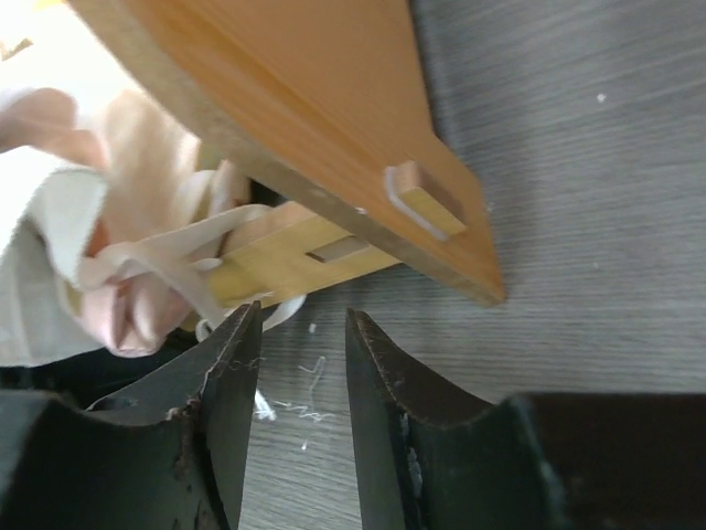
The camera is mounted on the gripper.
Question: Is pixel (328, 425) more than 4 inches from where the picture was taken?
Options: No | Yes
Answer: Yes

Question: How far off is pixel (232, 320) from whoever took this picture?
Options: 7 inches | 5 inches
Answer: 5 inches

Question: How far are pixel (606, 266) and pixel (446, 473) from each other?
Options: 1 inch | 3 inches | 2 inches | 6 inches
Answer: 6 inches

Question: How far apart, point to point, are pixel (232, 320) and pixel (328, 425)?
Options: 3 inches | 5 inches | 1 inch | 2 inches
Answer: 5 inches

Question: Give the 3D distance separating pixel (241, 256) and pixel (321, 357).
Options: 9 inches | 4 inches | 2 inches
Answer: 4 inches

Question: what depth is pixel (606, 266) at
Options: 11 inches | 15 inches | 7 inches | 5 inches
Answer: 7 inches

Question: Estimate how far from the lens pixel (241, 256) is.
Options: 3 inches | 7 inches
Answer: 7 inches

